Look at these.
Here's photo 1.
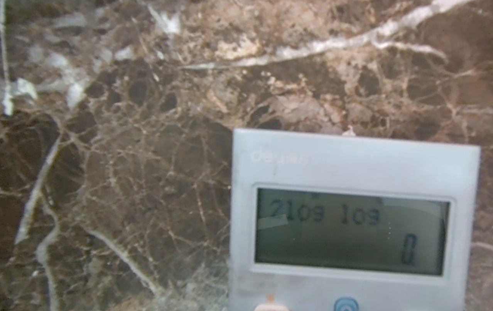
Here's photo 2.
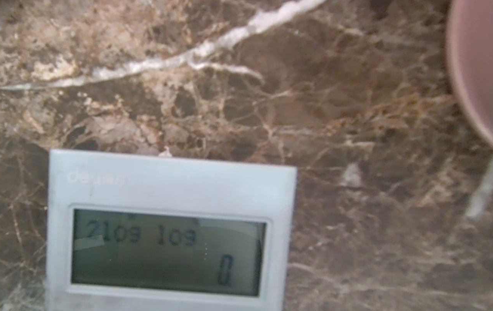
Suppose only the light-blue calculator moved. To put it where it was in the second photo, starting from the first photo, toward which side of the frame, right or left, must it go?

Left.

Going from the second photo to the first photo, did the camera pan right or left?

Left.

